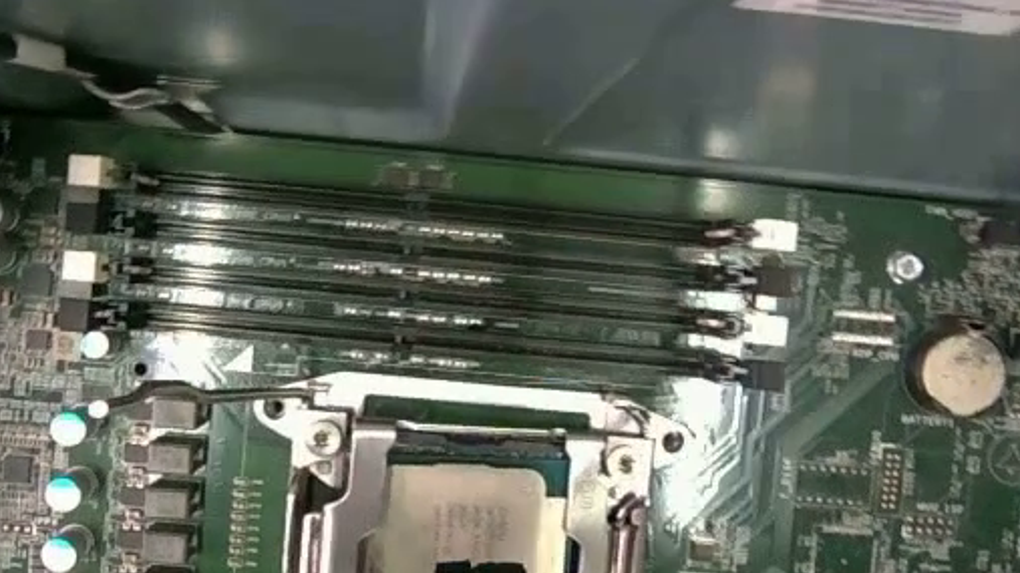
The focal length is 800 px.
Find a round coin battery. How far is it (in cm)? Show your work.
Pixel: (958, 370)
Opposite edges: (925, 334), (984, 408)
Span in pixels = sqrt((984 - 925)**2 + (408 - 334)**2) = 95 px
Real span ~ 2.2 cm
Depth = focal length * real span / span in pixels = 800 * 2.2 / 95 = 18.5 cm
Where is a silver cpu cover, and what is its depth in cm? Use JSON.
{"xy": [612, 531], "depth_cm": 18.5}
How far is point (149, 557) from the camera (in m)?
0.180
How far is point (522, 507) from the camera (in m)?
0.181
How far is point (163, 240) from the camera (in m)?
0.182
